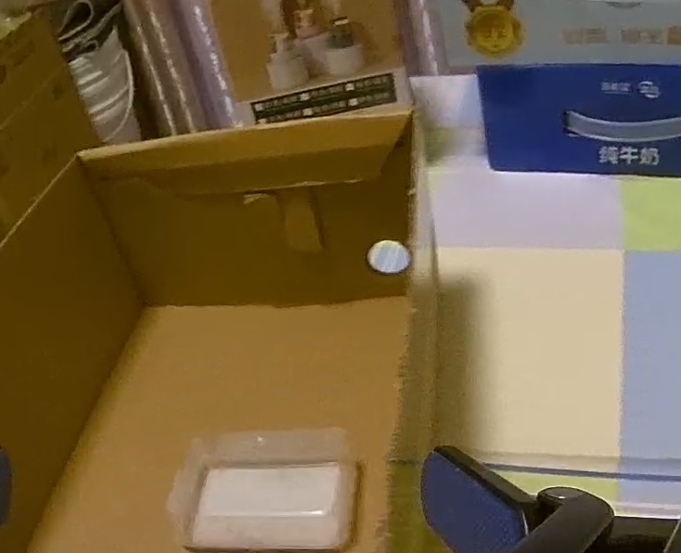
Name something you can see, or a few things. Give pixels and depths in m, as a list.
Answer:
- pastel checked cloth [674, 333]: 0.378 m

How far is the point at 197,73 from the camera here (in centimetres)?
162.9

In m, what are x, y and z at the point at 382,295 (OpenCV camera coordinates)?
(0.027, 0.012, 0.444)

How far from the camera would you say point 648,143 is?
482mm

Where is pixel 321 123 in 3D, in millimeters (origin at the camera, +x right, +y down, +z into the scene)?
(-9, -82, 370)

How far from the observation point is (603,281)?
0.424 m

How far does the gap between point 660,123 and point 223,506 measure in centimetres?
39.8

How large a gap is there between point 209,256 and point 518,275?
0.201 metres

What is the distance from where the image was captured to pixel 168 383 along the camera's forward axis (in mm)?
419

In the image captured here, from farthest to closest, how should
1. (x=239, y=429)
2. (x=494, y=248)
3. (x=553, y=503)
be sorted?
(x=494, y=248) > (x=239, y=429) > (x=553, y=503)

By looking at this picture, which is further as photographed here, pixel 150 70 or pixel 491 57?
pixel 150 70

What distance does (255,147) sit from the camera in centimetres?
38.4

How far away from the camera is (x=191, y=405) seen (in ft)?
1.315

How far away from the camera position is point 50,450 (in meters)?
0.360

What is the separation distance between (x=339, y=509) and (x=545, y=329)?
166mm

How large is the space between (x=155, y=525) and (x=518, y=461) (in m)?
0.190

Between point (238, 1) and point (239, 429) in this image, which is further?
point (238, 1)

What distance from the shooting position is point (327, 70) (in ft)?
1.624
